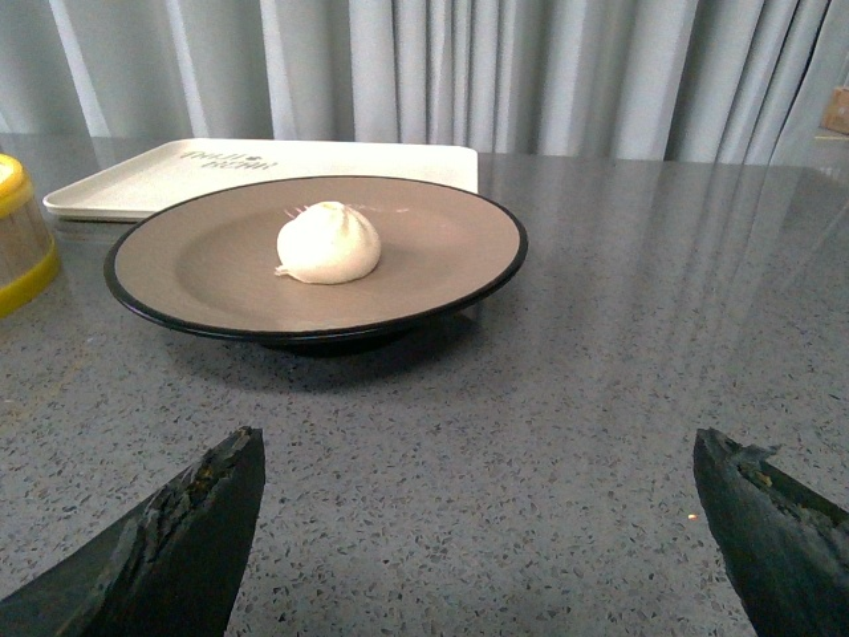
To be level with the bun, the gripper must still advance 19.2 cm.
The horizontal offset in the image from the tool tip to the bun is 6.0 cm left.
